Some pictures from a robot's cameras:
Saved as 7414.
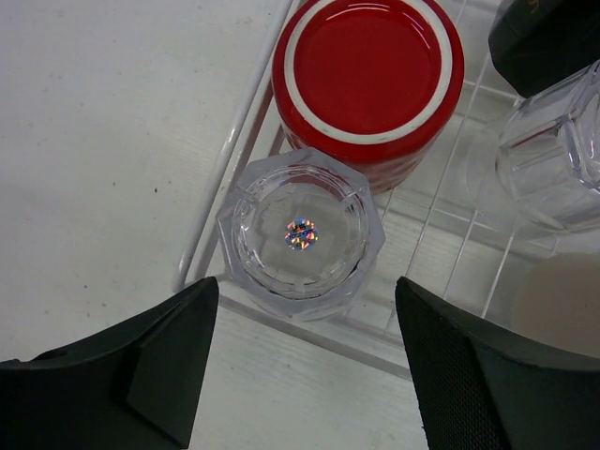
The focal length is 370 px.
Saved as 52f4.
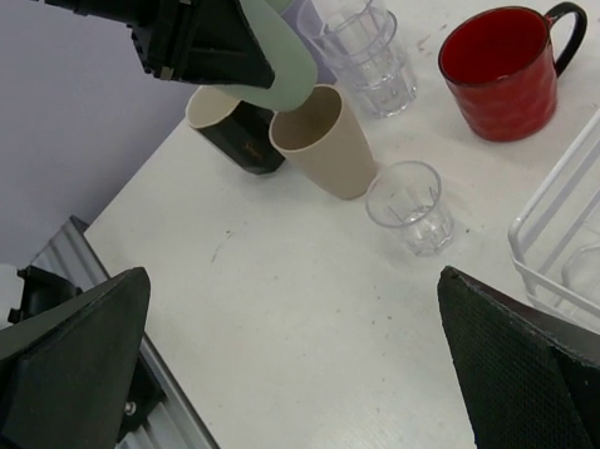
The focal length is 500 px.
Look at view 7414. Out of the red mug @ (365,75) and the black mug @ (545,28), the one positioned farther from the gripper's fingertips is the black mug.
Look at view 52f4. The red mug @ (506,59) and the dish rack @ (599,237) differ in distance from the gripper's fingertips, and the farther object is the red mug.
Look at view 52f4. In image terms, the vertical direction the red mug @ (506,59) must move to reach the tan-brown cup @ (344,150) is down.
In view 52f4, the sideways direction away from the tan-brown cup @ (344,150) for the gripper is left.
